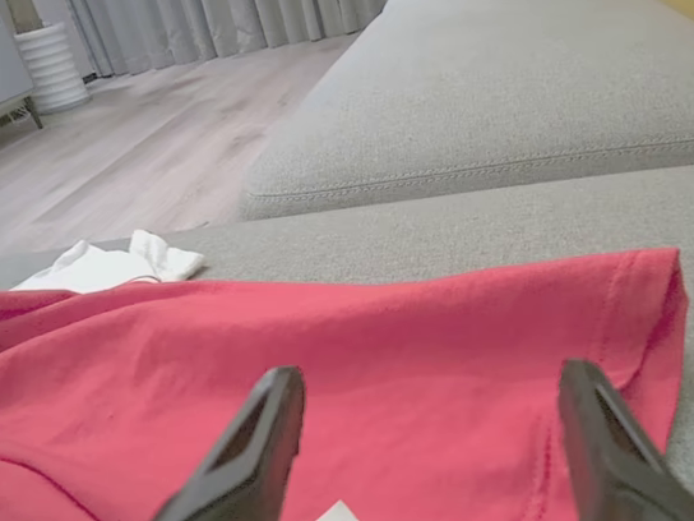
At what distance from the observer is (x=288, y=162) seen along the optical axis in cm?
62.7

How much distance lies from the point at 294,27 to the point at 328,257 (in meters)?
3.62

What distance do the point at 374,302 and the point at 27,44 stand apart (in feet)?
11.26

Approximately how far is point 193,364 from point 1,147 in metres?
2.99

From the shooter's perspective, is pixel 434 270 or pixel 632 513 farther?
pixel 434 270

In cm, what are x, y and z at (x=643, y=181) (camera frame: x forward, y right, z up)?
(34.7, 16.8, 4.5)

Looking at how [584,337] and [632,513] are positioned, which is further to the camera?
[584,337]

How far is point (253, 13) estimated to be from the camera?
3.72 meters

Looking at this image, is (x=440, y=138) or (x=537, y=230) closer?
(x=537, y=230)

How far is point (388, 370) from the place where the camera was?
0.22 m

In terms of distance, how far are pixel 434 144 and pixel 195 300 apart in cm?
36.2

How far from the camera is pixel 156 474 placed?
204mm

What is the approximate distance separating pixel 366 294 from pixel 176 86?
130.07 inches

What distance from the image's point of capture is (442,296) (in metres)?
0.21

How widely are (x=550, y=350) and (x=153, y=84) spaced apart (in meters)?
3.53

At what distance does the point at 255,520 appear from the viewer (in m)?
0.08

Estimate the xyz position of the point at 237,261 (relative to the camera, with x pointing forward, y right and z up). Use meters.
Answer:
(0.361, -0.060, -0.001)

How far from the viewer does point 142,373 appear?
251mm

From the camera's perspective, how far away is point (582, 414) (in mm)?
88

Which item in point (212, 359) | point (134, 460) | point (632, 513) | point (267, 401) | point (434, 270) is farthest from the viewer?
point (434, 270)

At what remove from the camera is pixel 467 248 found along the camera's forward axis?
0.31 m

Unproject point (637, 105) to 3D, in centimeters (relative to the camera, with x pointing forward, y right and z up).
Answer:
(54.2, 25.4, 13.6)

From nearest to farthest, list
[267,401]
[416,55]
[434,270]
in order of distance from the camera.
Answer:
[267,401] < [434,270] < [416,55]
